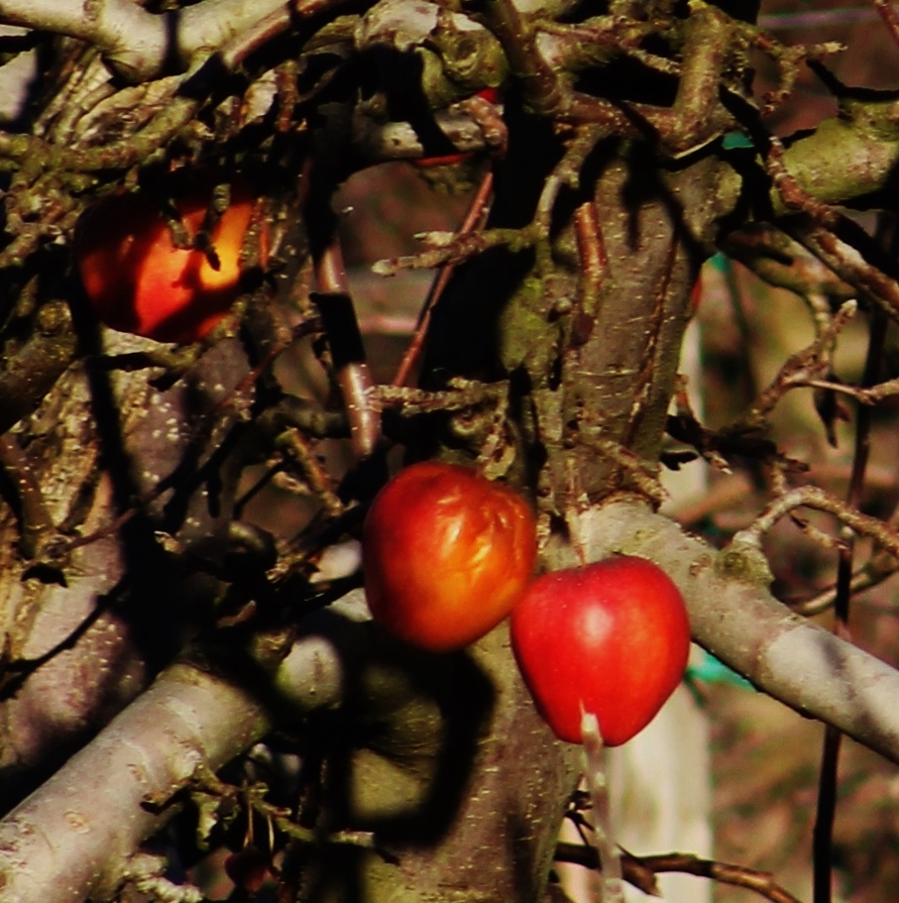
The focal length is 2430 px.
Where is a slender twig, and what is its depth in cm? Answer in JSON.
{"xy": [347, 350], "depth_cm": 103.2}
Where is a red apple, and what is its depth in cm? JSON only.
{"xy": [159, 267], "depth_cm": 91.0}
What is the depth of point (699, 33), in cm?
86.6
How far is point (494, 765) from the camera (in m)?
0.987
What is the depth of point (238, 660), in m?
0.928
